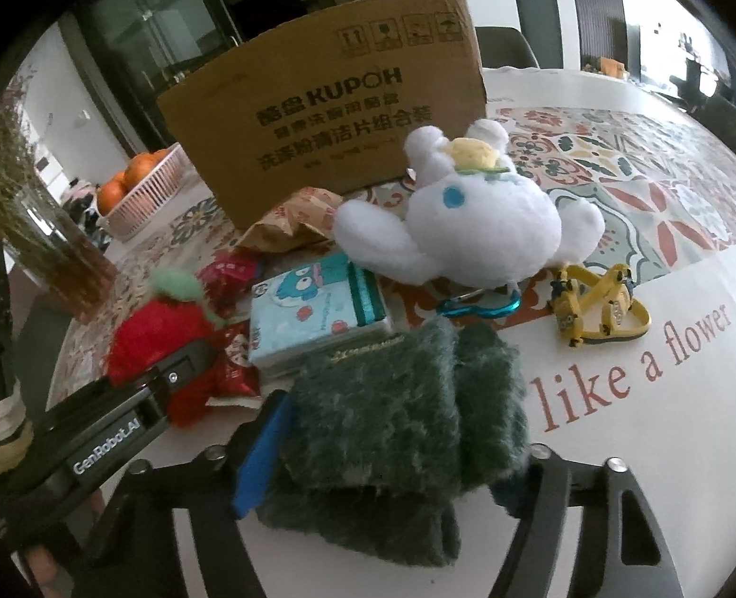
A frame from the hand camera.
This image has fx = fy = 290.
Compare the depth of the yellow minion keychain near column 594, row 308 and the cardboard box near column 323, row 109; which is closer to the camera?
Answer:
the yellow minion keychain
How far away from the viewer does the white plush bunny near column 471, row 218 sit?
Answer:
11cm
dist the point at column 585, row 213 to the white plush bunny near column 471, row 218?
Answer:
8cm
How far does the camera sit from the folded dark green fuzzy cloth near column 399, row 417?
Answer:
9cm
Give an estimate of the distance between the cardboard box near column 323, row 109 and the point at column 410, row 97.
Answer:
6cm
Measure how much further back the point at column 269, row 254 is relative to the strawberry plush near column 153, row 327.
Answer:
9cm
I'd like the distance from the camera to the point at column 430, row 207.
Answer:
12cm
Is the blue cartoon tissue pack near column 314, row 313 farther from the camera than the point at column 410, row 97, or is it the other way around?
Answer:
the point at column 410, row 97
